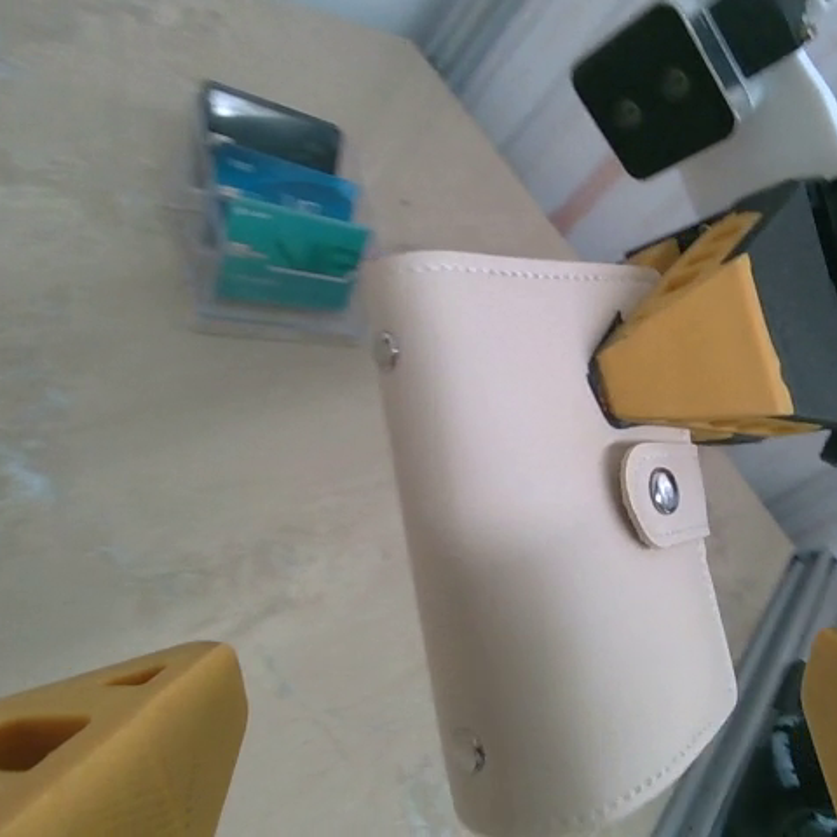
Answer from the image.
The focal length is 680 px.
Query: How long is the blue credit card @ column 248, row 173, measured along its longest visible side?
a. 4.9 cm
b. 8.6 cm
Result: b
Query: Work out how far the beige bifold card holder is from the camera's viewpoint.
a. 6.6 cm
b. 3.4 cm
c. 12.7 cm
Result: c
